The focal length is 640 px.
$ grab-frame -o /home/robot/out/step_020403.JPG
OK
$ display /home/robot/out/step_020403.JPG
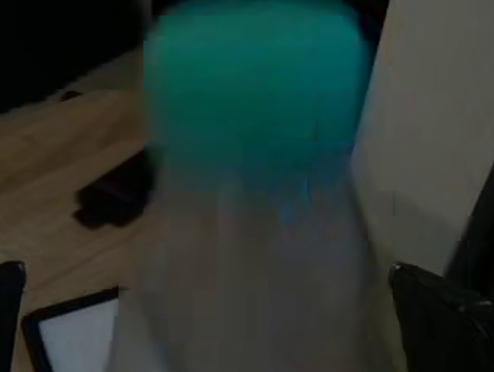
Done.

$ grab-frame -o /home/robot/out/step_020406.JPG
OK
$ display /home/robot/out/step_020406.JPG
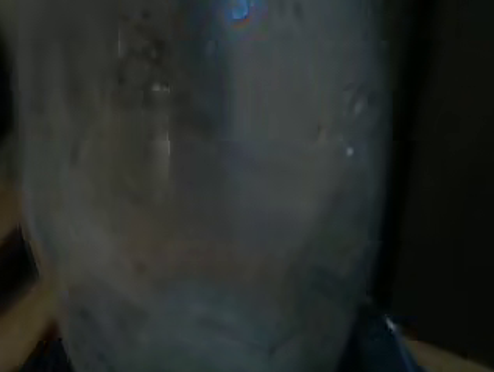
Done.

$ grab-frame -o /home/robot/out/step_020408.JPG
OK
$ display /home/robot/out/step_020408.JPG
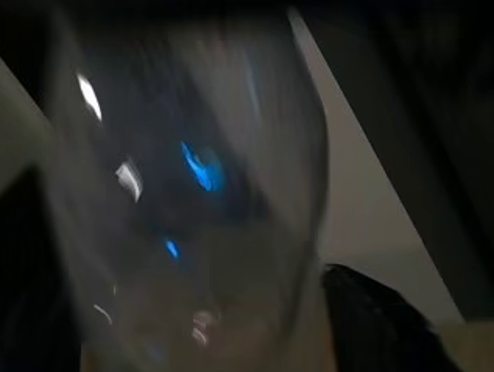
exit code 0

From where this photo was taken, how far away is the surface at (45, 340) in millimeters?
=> 78 mm
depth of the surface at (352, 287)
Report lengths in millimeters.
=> 101 mm
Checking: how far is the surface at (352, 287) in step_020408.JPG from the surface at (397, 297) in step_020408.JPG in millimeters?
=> 7 mm
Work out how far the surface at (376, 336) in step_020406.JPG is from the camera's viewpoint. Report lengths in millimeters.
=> 76 mm
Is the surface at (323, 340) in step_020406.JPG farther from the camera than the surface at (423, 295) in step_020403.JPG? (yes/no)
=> no
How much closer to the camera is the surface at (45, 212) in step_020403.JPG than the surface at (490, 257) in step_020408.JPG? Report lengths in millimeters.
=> 548 mm
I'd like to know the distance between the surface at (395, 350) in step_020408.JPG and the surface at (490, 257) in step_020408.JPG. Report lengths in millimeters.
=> 928 mm
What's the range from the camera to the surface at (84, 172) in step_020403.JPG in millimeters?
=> 438 mm
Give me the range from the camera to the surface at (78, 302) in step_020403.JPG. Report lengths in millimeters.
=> 332 mm
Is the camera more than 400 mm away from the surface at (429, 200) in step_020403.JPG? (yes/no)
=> yes
